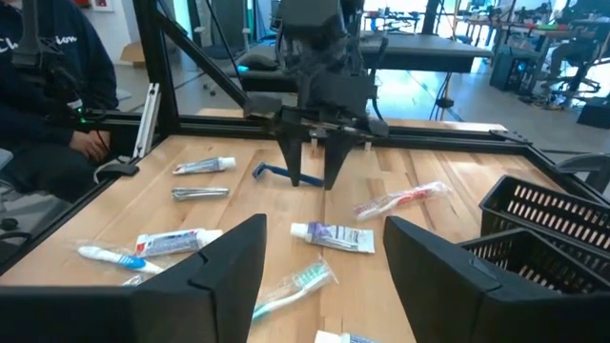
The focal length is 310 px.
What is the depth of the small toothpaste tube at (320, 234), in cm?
36.9
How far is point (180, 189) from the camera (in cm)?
44.8
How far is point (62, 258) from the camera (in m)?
0.342
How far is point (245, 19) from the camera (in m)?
3.564
